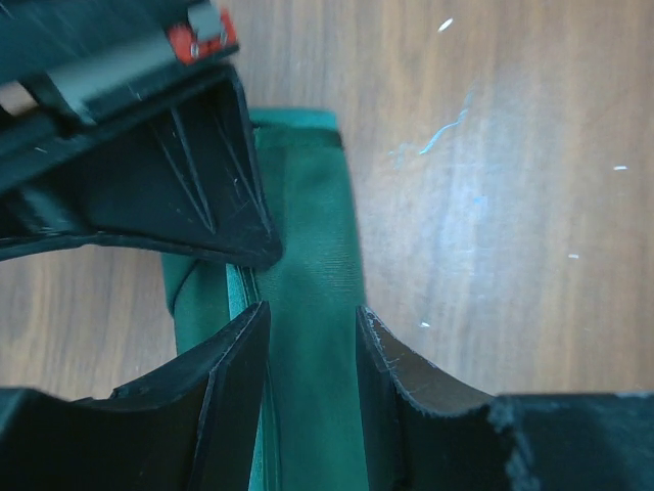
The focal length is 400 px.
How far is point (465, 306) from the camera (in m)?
0.191
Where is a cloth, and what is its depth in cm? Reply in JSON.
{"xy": [310, 439], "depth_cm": 18.1}
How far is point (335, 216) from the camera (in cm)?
18.8
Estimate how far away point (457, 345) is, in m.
0.190
